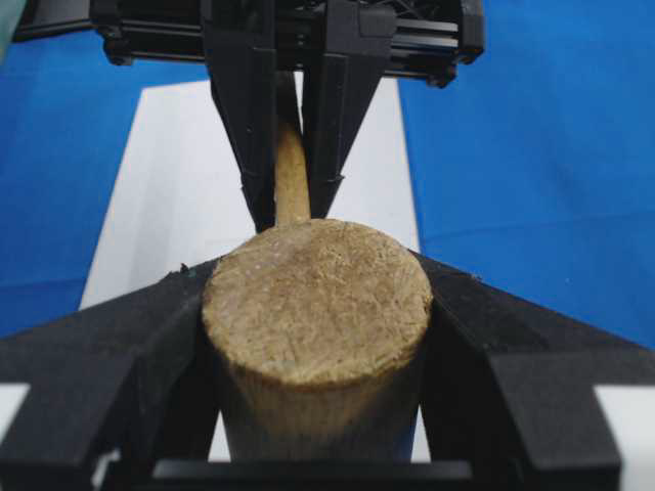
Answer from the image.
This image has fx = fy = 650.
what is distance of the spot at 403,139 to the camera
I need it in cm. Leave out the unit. 48.4
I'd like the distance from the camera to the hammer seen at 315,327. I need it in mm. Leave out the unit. 113
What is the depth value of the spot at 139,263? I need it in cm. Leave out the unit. 44.7
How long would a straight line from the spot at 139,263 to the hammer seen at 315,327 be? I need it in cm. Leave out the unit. 35.4
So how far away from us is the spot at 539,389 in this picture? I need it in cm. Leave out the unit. 8.9
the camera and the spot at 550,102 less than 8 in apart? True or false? False.
